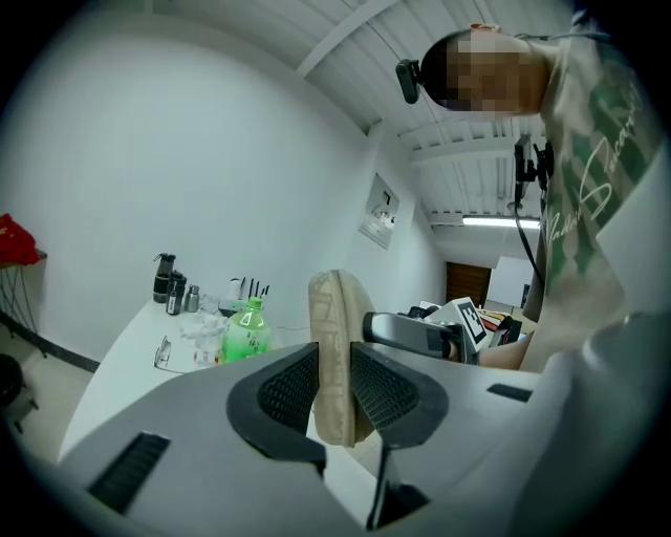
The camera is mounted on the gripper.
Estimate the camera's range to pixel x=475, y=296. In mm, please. 3780mm.
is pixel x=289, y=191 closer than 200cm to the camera Yes.
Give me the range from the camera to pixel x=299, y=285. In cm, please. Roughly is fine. 121cm.
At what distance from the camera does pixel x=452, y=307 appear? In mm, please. 155mm.
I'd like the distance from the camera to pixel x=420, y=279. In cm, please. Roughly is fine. 295cm.
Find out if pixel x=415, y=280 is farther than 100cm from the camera Yes.
